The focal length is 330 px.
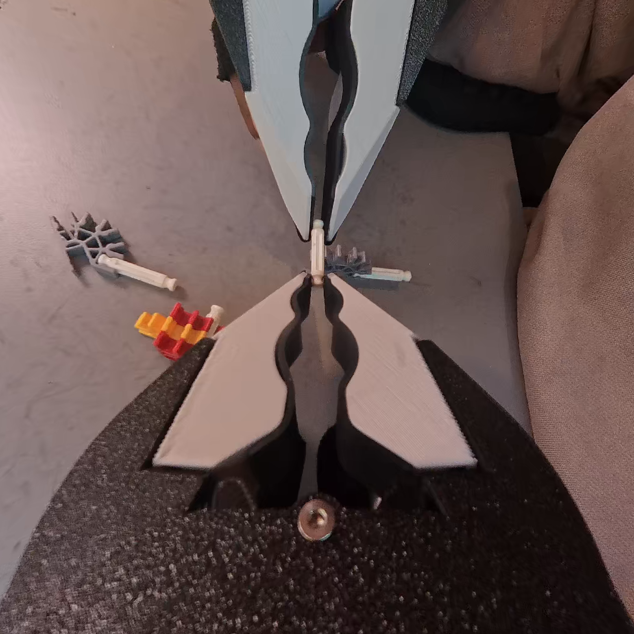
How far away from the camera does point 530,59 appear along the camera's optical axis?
8.78 inches

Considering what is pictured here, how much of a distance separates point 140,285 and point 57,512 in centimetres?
11.4

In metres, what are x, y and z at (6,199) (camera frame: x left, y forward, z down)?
(0.140, 0.150, -0.053)

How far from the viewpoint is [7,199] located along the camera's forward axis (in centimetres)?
15.0

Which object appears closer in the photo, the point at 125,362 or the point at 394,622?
the point at 394,622

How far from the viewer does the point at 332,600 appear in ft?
0.14

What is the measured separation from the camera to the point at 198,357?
9.0 centimetres

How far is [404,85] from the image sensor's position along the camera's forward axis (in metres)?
0.13

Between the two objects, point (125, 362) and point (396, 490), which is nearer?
point (396, 490)

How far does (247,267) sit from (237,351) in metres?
0.09

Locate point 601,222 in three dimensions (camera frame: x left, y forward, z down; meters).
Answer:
(-0.160, 0.181, -0.053)

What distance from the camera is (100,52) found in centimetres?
18.7

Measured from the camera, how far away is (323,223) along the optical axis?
0.518 ft

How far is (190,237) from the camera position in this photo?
16.7 centimetres

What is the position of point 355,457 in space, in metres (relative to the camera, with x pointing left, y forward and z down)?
(-0.009, 0.073, 0.031)

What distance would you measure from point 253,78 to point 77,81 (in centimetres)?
12.5

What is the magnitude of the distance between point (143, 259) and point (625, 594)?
266 millimetres

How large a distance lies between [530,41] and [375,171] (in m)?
0.14

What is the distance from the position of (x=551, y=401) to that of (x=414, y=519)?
0.17 m

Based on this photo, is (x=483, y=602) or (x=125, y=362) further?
(x=125, y=362)

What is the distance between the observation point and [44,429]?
127 mm
